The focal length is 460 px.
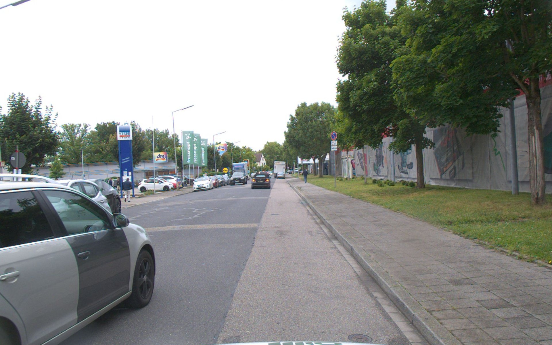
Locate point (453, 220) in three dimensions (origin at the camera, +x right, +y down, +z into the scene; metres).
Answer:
(3.87, 1.08, 10.39)

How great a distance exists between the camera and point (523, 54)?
475 inches

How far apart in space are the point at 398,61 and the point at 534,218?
5.40 m

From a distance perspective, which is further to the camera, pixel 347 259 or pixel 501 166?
pixel 501 166

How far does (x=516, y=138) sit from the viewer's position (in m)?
15.7

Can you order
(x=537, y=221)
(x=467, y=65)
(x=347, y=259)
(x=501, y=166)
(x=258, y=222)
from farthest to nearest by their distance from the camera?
(x=501, y=166) > (x=258, y=222) > (x=467, y=65) > (x=537, y=221) > (x=347, y=259)

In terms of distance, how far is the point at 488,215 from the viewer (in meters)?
10.6

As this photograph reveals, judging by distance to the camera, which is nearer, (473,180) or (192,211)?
(192,211)

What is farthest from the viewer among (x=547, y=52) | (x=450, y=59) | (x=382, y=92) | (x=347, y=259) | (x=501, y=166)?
(x=382, y=92)

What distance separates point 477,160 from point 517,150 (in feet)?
11.4

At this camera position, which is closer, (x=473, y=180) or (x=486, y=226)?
(x=486, y=226)

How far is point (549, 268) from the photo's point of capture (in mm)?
5929

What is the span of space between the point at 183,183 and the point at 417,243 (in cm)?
5099

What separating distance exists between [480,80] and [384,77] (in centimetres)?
680

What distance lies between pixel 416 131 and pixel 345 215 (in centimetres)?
800

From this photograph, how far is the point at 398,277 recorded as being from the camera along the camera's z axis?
20.4ft

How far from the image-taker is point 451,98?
12.5 m

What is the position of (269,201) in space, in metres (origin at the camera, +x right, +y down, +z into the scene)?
(-0.54, 1.55, 23.40)

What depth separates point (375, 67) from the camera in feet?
67.5

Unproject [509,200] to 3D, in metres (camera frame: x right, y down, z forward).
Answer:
(6.34, 0.82, 12.88)

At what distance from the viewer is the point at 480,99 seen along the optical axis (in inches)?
510

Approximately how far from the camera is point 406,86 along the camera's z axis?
12.8 meters

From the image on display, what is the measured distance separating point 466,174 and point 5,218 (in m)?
21.4
